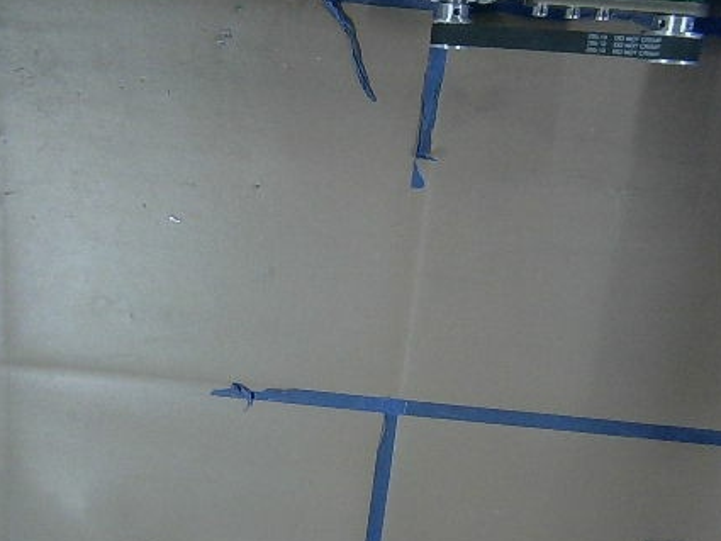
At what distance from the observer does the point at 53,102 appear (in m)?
0.446

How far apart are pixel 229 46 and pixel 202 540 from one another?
31.8 centimetres

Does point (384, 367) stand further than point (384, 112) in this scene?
Yes

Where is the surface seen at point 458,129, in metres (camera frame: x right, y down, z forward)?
(0.055, -0.079, 0.448)

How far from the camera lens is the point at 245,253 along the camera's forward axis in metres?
0.469

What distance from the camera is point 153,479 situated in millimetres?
511

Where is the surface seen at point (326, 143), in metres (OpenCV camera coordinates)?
(-0.019, -0.073, 0.451)

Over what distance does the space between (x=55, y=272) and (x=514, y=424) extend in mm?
299

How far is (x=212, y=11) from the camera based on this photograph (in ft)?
1.417

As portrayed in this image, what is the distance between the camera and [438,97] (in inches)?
17.45

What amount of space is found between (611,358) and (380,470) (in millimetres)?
160

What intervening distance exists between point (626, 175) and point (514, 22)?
12.6 centimetres

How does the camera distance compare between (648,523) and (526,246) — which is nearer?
(526,246)

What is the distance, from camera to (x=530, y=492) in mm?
510

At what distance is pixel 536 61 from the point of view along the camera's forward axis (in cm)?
43.7

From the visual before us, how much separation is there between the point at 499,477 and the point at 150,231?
0.880ft

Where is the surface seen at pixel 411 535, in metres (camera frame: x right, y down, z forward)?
(0.034, 0.175, 0.520)

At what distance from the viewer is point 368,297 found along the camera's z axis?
476 millimetres

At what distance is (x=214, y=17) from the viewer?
0.433 meters

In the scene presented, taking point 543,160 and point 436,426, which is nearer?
point 543,160

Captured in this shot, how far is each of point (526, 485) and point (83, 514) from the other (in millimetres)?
292
